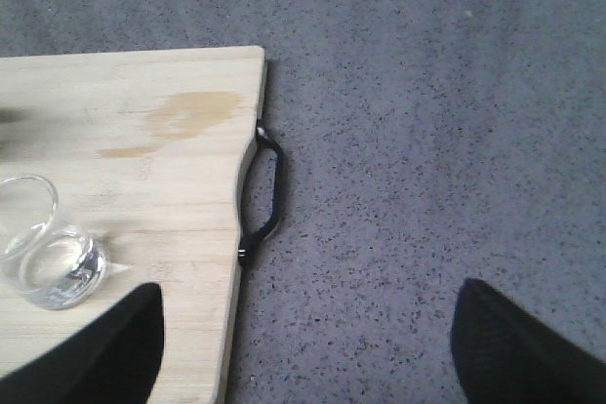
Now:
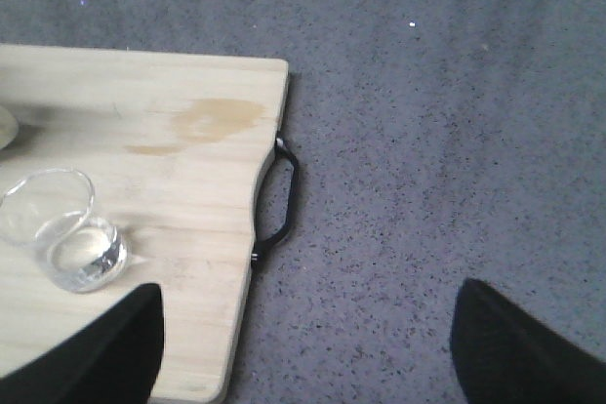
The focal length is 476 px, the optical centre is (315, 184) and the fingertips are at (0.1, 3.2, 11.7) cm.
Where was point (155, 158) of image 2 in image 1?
[131, 160]
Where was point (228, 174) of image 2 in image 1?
[209, 169]
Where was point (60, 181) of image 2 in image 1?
[23, 190]
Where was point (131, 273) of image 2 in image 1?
[112, 284]
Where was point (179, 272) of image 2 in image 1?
[162, 277]
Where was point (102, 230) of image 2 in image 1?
[76, 240]
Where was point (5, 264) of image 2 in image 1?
out of view
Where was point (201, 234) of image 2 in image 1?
[184, 235]
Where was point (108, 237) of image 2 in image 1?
[82, 246]
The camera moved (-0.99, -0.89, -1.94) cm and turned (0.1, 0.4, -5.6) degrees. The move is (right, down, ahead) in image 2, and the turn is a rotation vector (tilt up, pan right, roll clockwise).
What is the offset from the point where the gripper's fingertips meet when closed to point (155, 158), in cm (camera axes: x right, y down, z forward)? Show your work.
In image 1: (131, 160)
Lens distortion: small
With the camera's turn undone = (131, 160) rotated by (-0.1, -0.4, 5.6) degrees = (130, 143)
Shift in x = 130 − 155 = -25 px
Pixels from centre = 130 − 315 = -185 px
Depth = (focal length × move right − pixels from centre × move ahead) / shift = (476 × (-0.99) − (-185) × (-1.94)) / (-25) = (-471.24 − 358.9) / (-25) = -830.14 / (-25) = 33.2 cm
Right of the camera = (x − centre x) × depth / focal length = (155 − 315) × 33.2 / 476 = -11.2 cm
Down from the camera = (y − centre y) × depth / focal length = (158 − 184) × 33.2 / 476 = -1.8 cm
From the fingertips = (right, down, depth) − fingertips = (-11.2, -1.8, 33.2) − (0.1, 3.2, 11.7) = (-11.3, -5.0, 21.5) cm
If I closed now, would that point be between the fingertips? no
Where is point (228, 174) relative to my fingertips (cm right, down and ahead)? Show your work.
In image 1: (209, 169)
Lens distortion: small
With the camera's turn undone = (209, 169) rotated by (-0.1, -0.4, 5.6) degrees = (207, 159)
Shift in x = 207 − 228 = -21 px
Pixels from centre = 207 − 315 = -108 px
Depth = (focal length × move right − pixels from centre × move ahead) / shift = (476 × (-0.99) − (-108) × (-1.94)) / (-21) = (-471.24 − 209.52) / (-21) = -680.76 / (-21) = 32.4 cm
Right of the camera = (x − centre x) × depth / focal length = (228 − 315) × 32.4 / 476 = -5.9 cm
Down from the camera = (y − centre y) × depth / focal length = (174 − 184) × 32.4 / 476 = -0.7 cm
From the fingertips = (right, down, depth) − fingertips = (-5.9, -0.7, 32.4) − (0.1, 3.2, 11.7) = (-6.0, -3.9, 20.7) cm
If I closed now, would that point be between the fingertips? no
